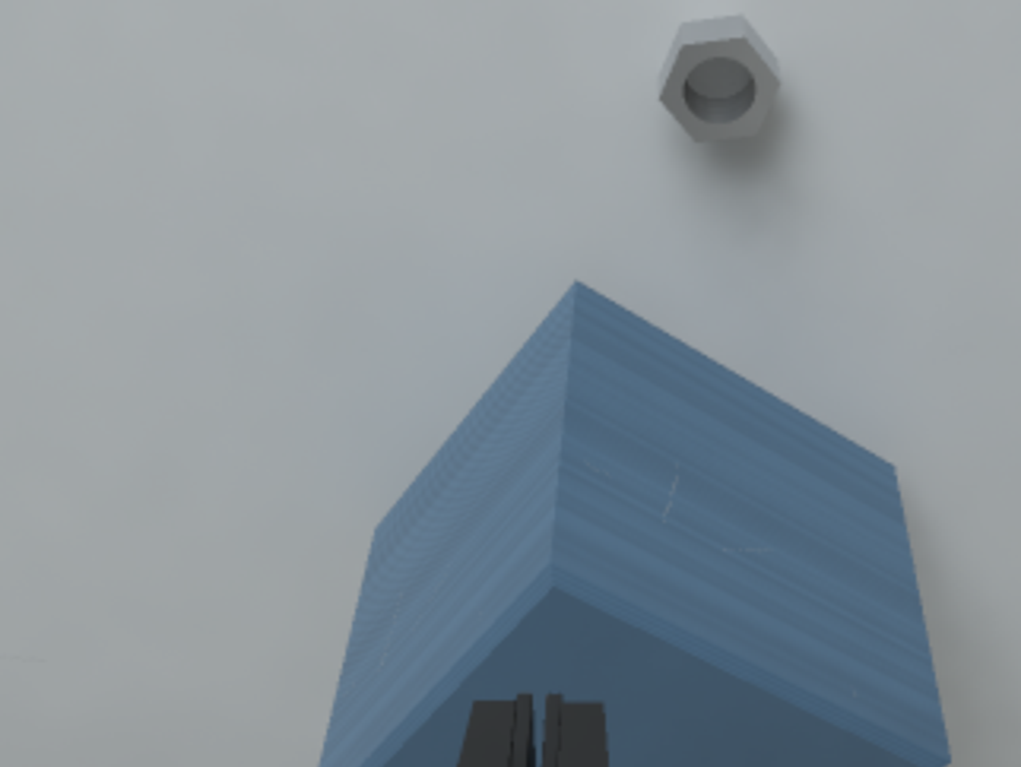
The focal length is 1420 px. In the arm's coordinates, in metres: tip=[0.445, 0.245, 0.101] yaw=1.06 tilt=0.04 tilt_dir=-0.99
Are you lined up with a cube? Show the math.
Cube: pixel (648, 603)
Where the gripper would land: (592, 156)
Error right in the image ≈ 0.007 m
Error up in the image ≈ -0.025 m
Image right, in the arm's axes = (cos(yaw), sin(yaw)) = (cos(1.06), sin(1.06)) = (0.489, 0.872)
Image up, in the arm's axes = (-sin(yaw), cos(yaw)) = (-0.872, 0.489)
Move = error right × image right + error up × image up = 0.007 × (0.489, 0.872) + (-0.025) × (-0.872, 0.489) = (0.025, -0.006) m
Goal = tip + move = (0.445, 0.245) + (0.025, -0.006) = (0.470, 0.239) m
Length of the move = √(0.025² + (-0.006)²) = 0.026 m
Lined up (within 0.02 m)? 0.026 ≥ 0.02, so no
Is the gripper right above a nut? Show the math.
Nut: pixel (730, 109)
Where the gripper would land: (592, 156)
Error right in the image ≈ 0.017 m
Error up in the image ≈ 0.009 m
Image right, in the arm's axes = (cos(yaw), sin(yaw)) = (cos(1.06), sin(1.06)) = (0.489, 0.872)
Image up, in the arm's axes = (-sin(yaw), cos(yaw)) = (-0.872, 0.489)
Move = error right × image right + error up × image up = 0.017 × (0.489, 0.872) + 0.009 × (-0.872, 0.489) = (0.000, 0.019) m
Goal = tip + move = (0.445, 0.245) + (0.000, 0.019) = (0.445, 0.264) m
Length of the move = √(0.000² + 0.019²) = 0.019 m
Lined up (within 0.02 m)? 0.019 < 0.02, so yes
